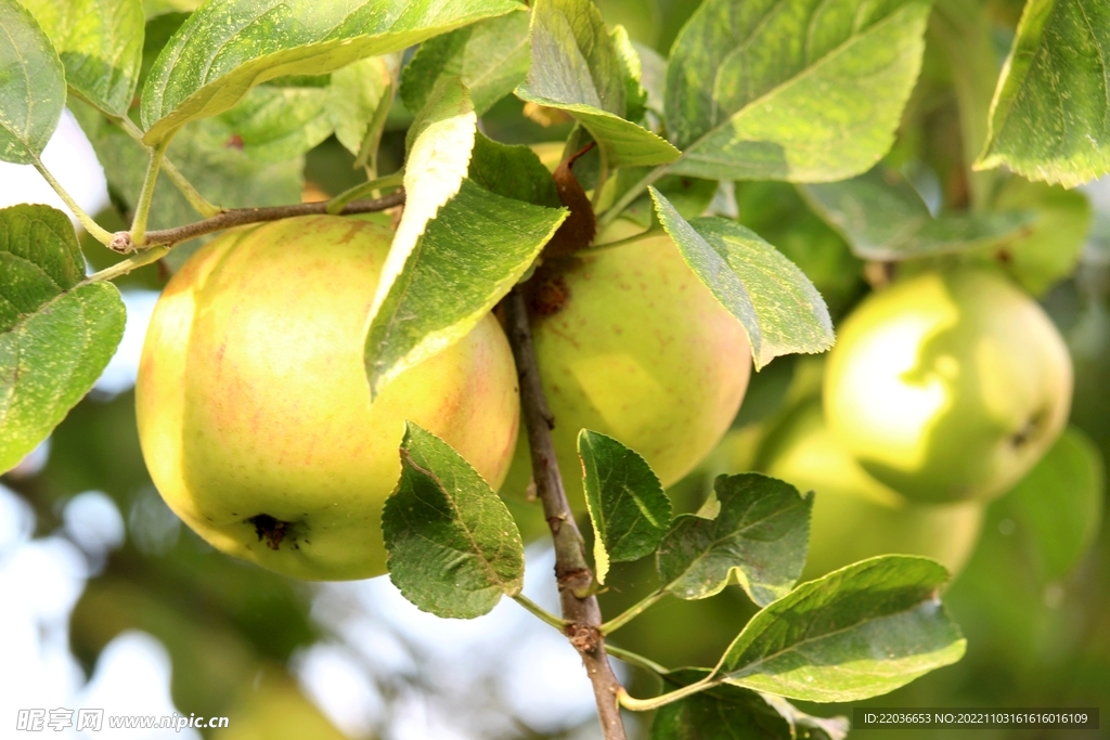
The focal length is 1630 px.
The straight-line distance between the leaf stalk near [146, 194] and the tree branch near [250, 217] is 1.1 inches.
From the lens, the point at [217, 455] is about 12.5 inches away.
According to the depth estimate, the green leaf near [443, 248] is 11.4 inches from the camera.
